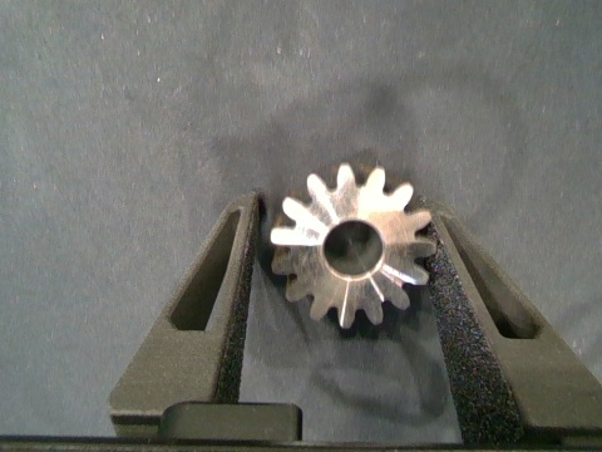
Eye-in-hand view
How much farther off is the toothed silver planetary gear at 349,246 than the point at 483,315? Measure in inches. Number only.
1.4
Please report the distance between the lens and the point at 587,185. Measure in inches. Number only.
4.8
Distance, the point at 418,433 to the toothed silver planetary gear at 349,246? Measure in inches. Number only.
3.0
